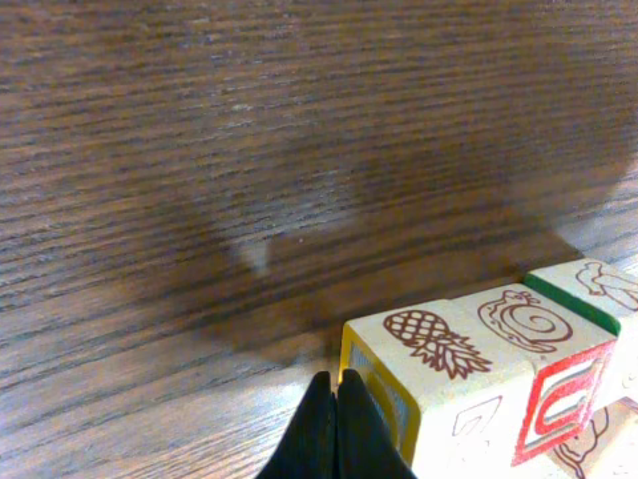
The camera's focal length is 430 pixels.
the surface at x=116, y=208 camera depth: 7.2 cm
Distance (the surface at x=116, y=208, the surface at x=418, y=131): 6.0 cm
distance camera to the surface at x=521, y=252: 12.1 cm
